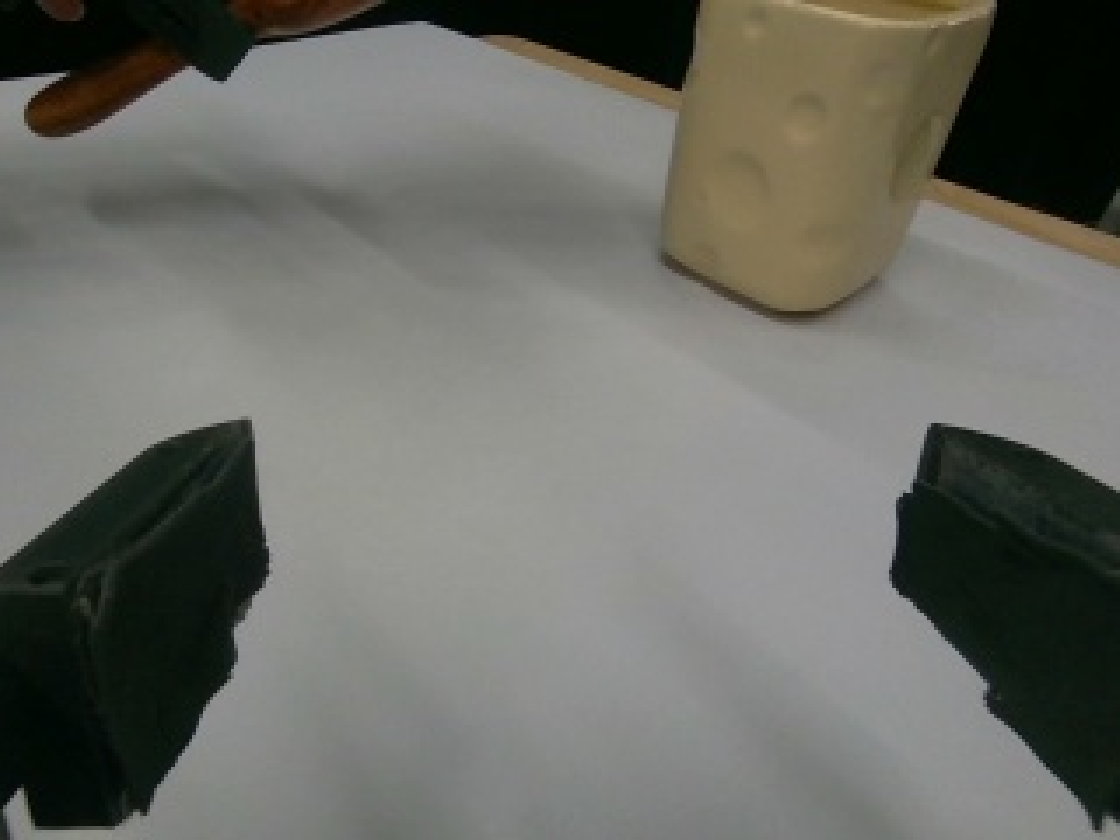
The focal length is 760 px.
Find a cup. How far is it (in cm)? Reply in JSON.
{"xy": [827, 85], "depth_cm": 24.7}
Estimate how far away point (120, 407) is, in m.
0.248
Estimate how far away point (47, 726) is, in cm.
6.3
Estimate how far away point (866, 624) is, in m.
0.194
